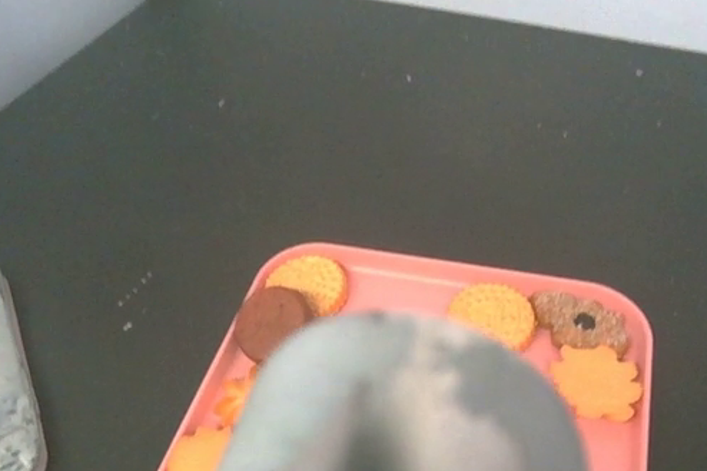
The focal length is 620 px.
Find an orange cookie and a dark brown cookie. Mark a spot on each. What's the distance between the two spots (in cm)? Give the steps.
Orange cookie: pixel (487, 307), depth ≈ 33.5 cm
Dark brown cookie: pixel (276, 309), depth ≈ 33.1 cm
Offset across the image ≈ 11.3 cm
Depth offset = 33.5 - 33.1 = 0.4 cm
Straight-line distance = √(offset across the image² + depth offset²) = √(11.3² + 0.4²) = 11.3 cm
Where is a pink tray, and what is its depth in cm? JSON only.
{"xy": [398, 281], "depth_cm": 36.5}
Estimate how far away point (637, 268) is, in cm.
35.4
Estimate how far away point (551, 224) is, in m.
0.382
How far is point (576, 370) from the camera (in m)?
0.303
